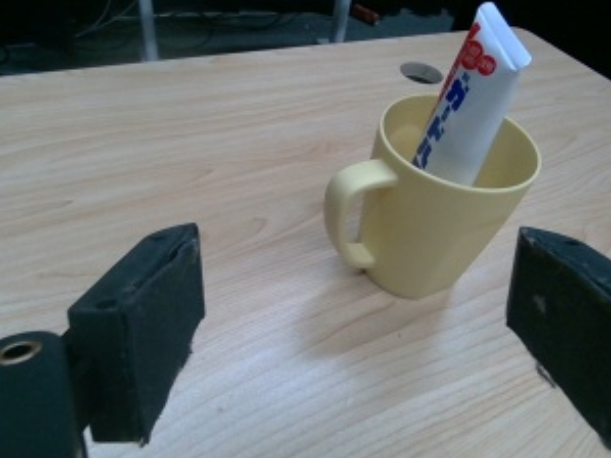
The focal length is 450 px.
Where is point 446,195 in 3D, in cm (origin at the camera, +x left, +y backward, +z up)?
(-6.7, -20.9, 1.6)

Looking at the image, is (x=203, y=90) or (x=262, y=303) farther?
(x=203, y=90)

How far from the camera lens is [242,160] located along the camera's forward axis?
13.98 inches

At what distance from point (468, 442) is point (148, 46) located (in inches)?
64.63

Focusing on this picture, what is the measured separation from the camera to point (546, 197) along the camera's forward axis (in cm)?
37.2

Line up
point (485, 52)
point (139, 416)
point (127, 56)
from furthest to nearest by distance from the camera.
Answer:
point (127, 56) → point (485, 52) → point (139, 416)

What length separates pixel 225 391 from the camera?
0.752 feet

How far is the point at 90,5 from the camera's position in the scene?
5.546ft

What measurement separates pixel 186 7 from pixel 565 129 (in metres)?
1.860

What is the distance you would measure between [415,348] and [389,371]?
0.023 meters

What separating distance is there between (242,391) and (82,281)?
0.117 m

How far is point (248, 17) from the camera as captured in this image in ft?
6.661

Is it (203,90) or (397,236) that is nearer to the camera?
(397,236)

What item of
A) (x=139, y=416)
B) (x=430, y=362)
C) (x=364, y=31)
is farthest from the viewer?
(x=364, y=31)

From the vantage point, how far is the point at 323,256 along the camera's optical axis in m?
0.298

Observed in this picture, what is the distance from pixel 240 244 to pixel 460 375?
158mm

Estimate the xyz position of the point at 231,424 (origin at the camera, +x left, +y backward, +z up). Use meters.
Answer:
(0.036, -0.219, -0.096)

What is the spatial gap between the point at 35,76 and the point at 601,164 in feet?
1.736

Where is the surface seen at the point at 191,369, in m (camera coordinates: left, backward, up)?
(0.060, -0.235, -0.074)

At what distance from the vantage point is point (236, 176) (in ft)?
1.117

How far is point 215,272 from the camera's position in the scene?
10.94 inches

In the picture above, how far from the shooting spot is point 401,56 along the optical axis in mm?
519

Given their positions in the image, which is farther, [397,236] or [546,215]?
[546,215]
